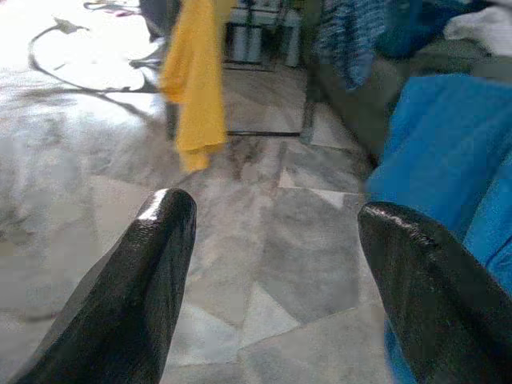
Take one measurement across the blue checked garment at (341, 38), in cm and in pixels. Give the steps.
True size ≈ 12.9 cm
Endpoints: (319, 33), (373, 46)
Size in pixels = sqrt((373 - 319)^2 + (46 - 33)^2) = 56 px
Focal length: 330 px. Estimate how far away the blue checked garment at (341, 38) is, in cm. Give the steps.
Distance from the camera = focal length * true size / size in pixels = 330 * 12.9 / 56 = 76.0 cm
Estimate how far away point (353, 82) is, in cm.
83.2
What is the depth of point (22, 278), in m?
0.80
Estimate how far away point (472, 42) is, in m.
0.95
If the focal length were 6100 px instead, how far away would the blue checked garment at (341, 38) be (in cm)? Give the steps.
Distance from the camera = focal length * true size / size in pixels = 6100 * 12.9 / 56 = 1405.2 cm
